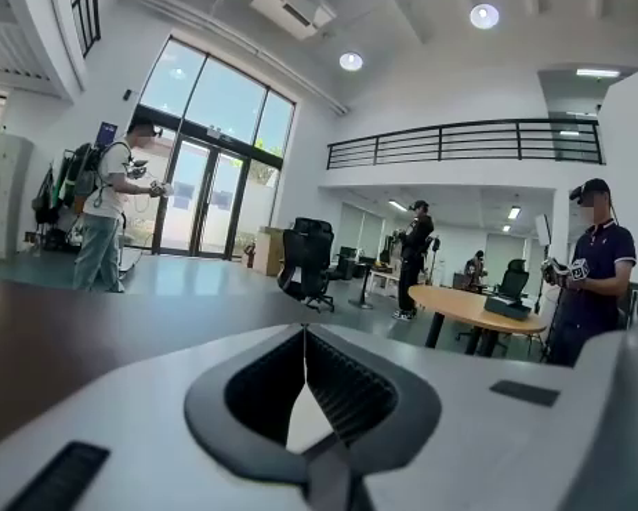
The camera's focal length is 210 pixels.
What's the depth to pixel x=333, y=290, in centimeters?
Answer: Close to 449.5 centimeters.
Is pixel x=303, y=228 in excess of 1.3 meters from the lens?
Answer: yep
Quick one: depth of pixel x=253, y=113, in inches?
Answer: About 164.3 inches.
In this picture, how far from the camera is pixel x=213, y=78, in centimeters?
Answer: Roughly 323.2 centimeters.
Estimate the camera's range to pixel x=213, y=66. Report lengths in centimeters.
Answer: Pixel x=213, y=66 sits about 312.9 centimeters away.
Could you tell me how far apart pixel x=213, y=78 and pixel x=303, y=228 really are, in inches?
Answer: Just about 171.1 inches.
